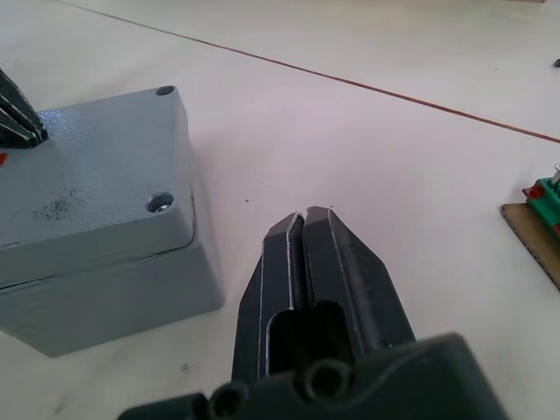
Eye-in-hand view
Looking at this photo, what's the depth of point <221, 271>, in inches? Approximately 5.2 inches.
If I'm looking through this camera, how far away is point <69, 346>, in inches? Approximately 4.7 inches.
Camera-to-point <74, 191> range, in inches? Approximately 4.0 inches.
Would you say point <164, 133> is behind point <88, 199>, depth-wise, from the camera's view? Yes.
